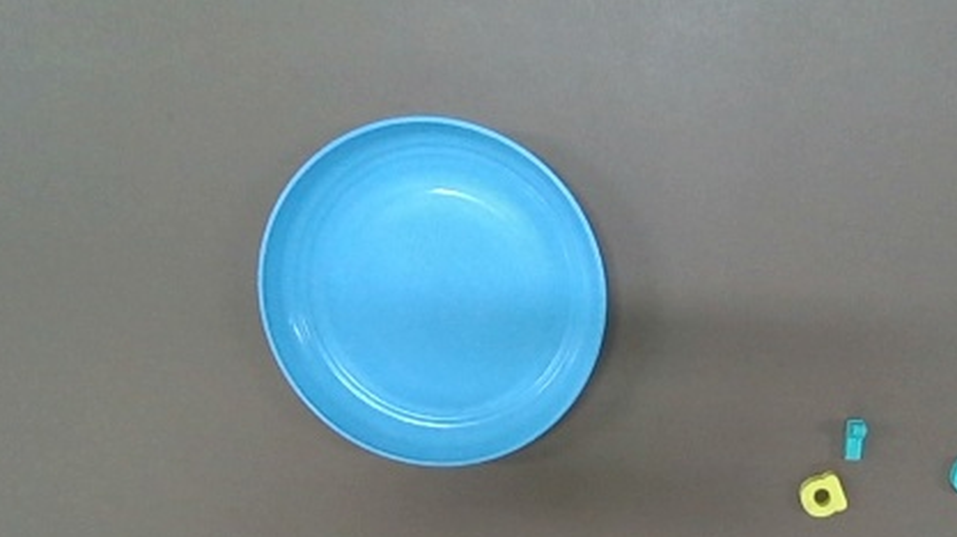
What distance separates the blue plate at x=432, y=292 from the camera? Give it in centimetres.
approx. 51.9 centimetres
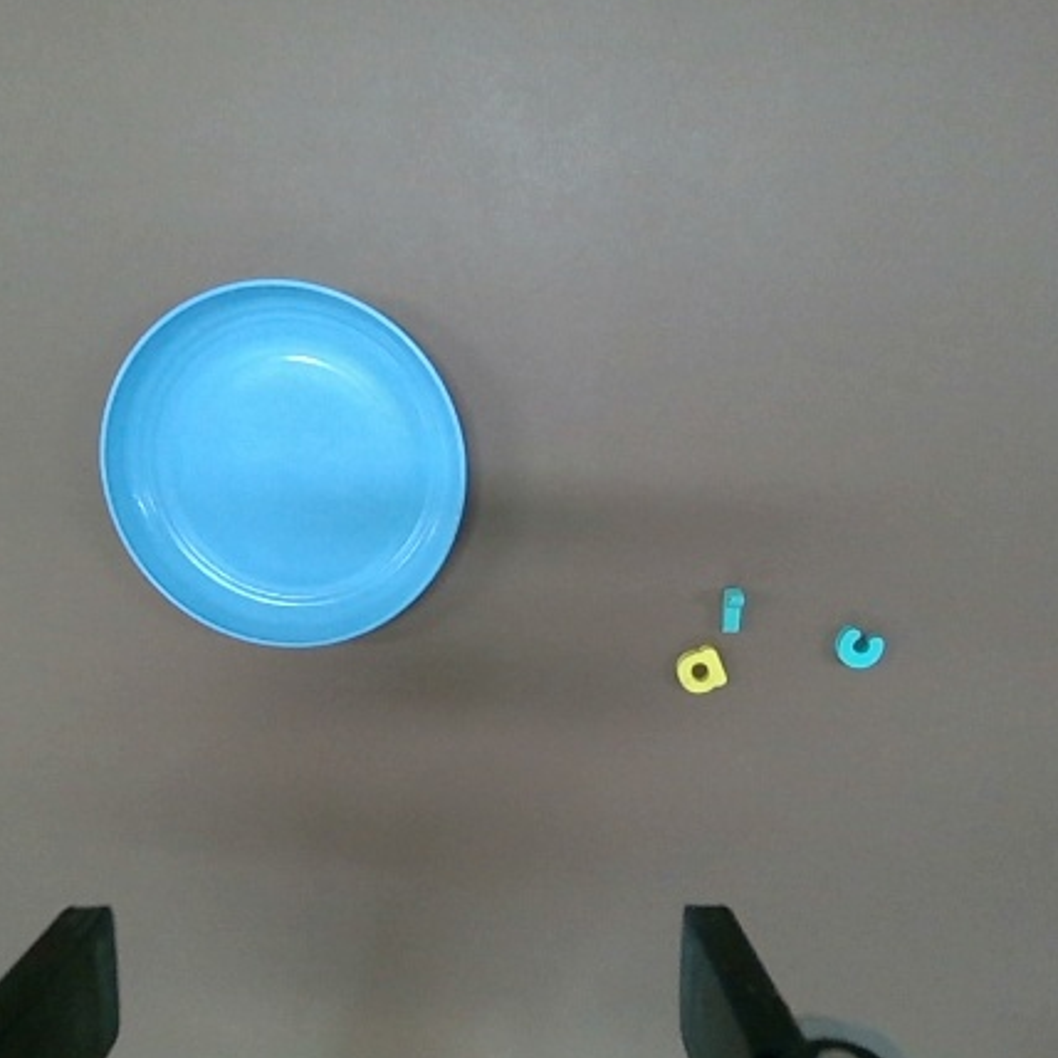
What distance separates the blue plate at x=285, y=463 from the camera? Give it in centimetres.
approx. 53.1 centimetres
